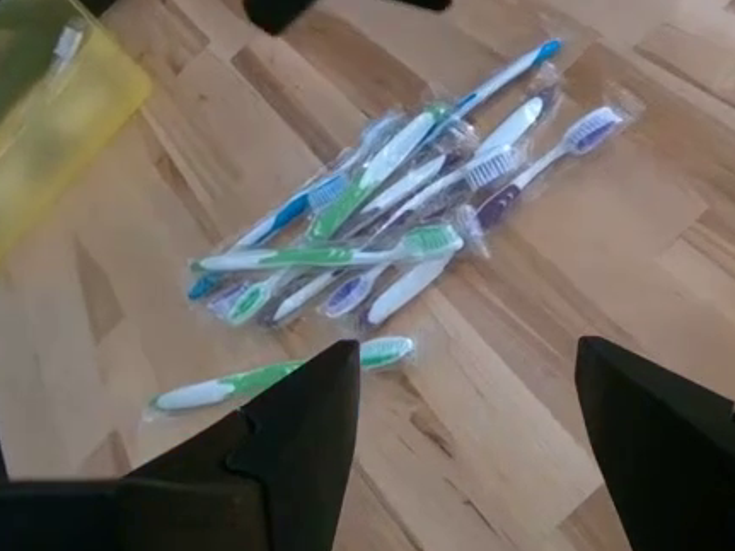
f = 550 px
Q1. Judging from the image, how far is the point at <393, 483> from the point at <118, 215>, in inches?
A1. 12.5 in.

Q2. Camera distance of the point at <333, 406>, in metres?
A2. 0.085 m.

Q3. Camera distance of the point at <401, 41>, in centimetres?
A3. 38.5 cm.

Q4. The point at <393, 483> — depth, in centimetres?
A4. 28.2 cm.

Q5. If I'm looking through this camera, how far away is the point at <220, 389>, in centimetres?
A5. 34.5 cm.

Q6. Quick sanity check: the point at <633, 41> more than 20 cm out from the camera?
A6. Yes.

